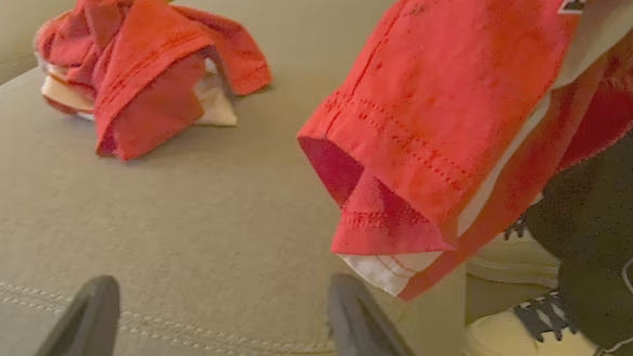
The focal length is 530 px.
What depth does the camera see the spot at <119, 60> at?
It's about 364 mm away.
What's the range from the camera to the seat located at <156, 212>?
Roughly 346 mm from the viewpoint.
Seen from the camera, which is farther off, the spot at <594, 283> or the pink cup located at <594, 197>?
I don't see the pink cup anywhere in the frame.
